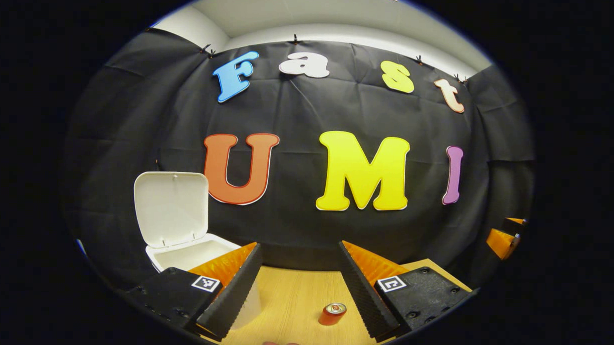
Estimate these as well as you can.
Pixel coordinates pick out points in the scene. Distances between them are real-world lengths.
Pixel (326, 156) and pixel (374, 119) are 26.4 centimeters apart.
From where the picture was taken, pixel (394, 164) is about 52.5 centimeters away.
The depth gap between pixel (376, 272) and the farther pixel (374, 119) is 47.7 centimeters.
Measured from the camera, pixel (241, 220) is 52.5 centimeters away.
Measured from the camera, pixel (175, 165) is 50.5 centimeters away.
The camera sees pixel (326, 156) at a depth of 53.7 centimeters.
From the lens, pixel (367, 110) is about 56.0 centimeters away.
